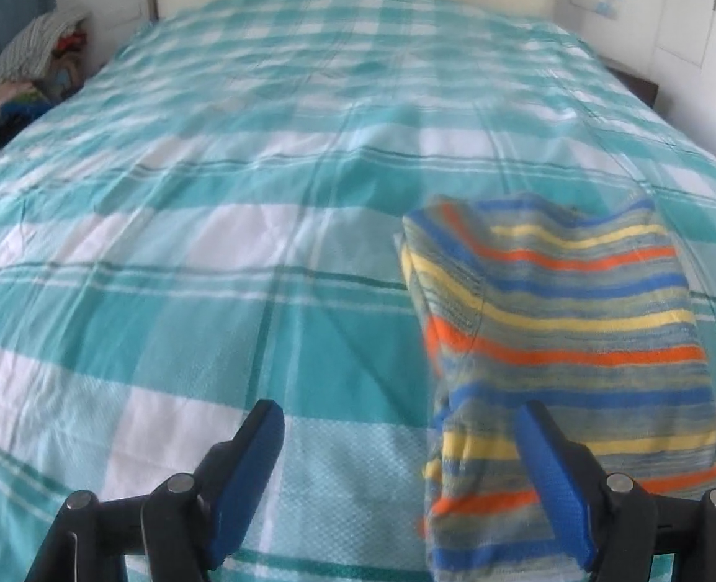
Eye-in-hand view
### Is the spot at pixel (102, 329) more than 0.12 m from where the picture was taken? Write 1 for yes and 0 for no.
1

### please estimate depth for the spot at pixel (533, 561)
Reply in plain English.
About 0.120 m.

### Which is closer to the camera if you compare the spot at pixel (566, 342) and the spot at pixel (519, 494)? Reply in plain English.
The spot at pixel (519, 494), I think.

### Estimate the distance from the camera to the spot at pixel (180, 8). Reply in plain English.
Approximately 1.129 m.

